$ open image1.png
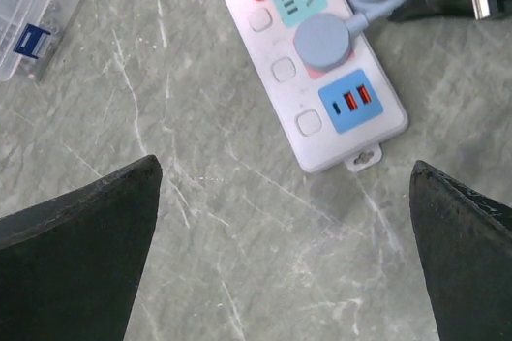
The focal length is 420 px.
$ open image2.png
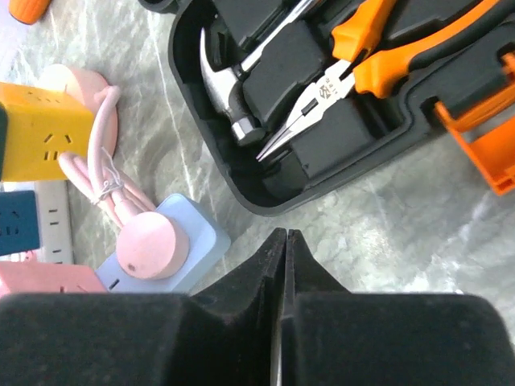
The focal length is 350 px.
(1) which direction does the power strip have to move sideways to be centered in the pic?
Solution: Right
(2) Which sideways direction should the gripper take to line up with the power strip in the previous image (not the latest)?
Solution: Right
